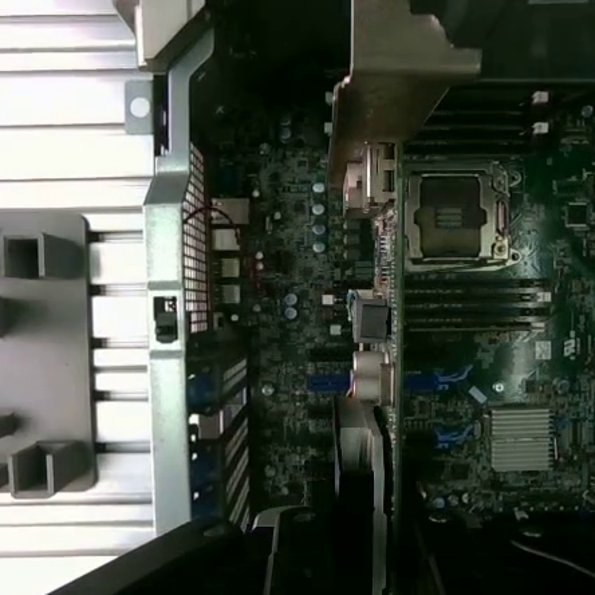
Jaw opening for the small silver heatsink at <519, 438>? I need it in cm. About 4.3 centimeters across.
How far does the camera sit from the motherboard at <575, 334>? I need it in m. Depth: 0.378 meters.
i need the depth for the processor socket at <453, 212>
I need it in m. Estimated at 0.371 meters.
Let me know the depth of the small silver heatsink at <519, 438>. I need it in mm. Roughly 376 millimeters.
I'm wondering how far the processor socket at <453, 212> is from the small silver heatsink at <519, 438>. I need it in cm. My estimate is 16.8 centimeters.
